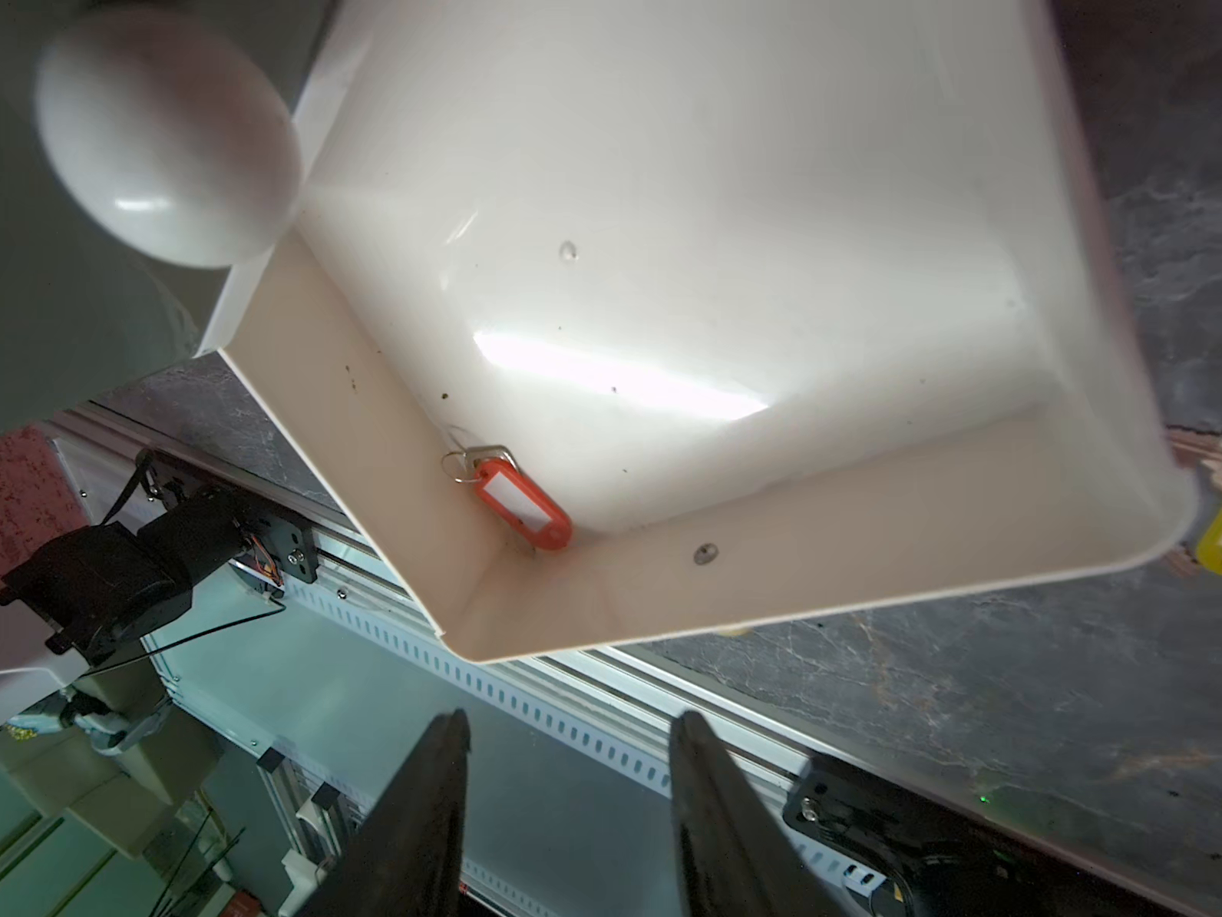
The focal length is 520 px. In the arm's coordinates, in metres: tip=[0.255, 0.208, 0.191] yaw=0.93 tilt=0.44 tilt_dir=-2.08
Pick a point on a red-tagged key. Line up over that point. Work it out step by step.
Red-tagged key: pixel (531, 513)
Spot straight below the gripper: (696, 458)
Offset right in the picture ≈ -0.064 m
Offset up in the picture ≈ -0.039 m
Picture right, in the arm's axes = (cos(yaw), sin(yaw)) = (cos(0.93), sin(0.93)) = (0.598, 0.802)
Picture up, in the arm's axes = (-sin(yaw), cos(yaw)) = (-0.802, 0.598)
Move = offset right × picture right + offset up × picture up = -0.064 × (0.598, 0.802) + (-0.039) × (-0.802, 0.598) = (-0.007, -0.075) m
Target = tip + move = (0.255, 0.208) + (-0.007, -0.075) = (0.248, 0.133) m
Length of the move = √((-0.007)² + (-0.075)²) = 0.075 m
Lined up to begin with (within 0.02 m)? 0.075 ≥ 0.02, so no
